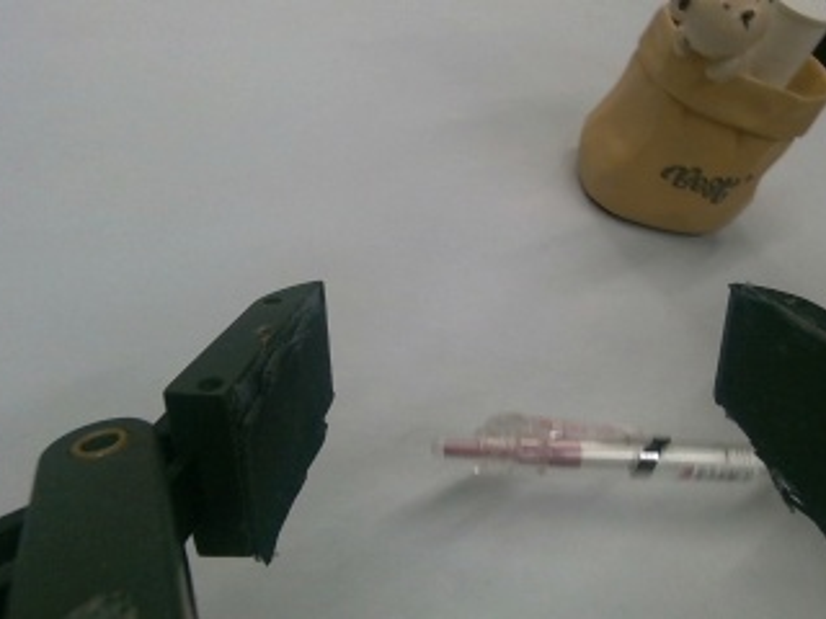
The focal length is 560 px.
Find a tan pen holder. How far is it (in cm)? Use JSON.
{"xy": [685, 135], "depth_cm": 22.3}
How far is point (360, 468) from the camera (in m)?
0.15
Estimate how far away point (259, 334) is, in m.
0.08
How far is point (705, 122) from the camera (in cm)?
21.8
